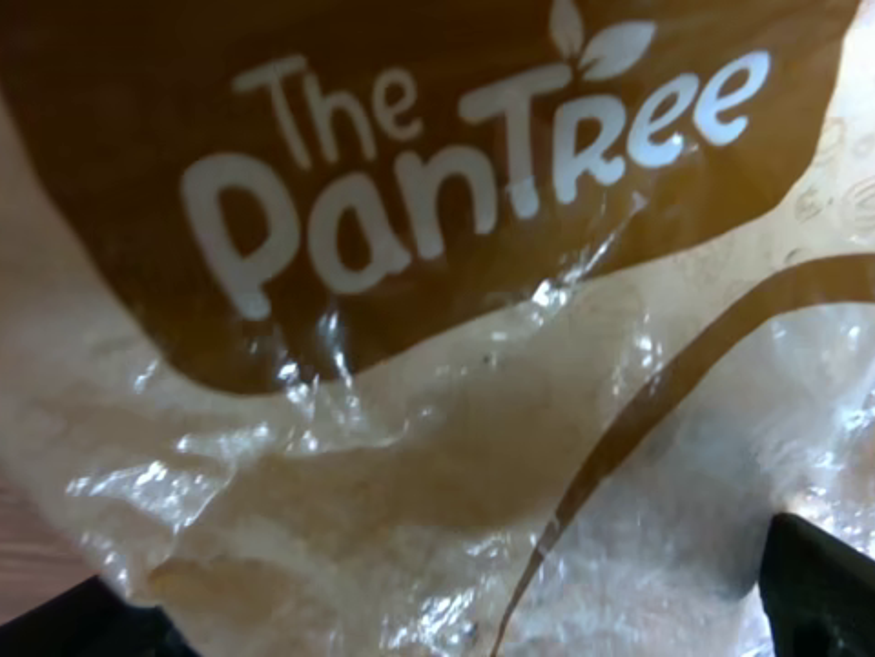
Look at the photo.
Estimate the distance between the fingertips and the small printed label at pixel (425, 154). 6.1 cm
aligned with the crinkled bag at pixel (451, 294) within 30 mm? No
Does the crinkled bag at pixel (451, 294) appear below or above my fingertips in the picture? Above
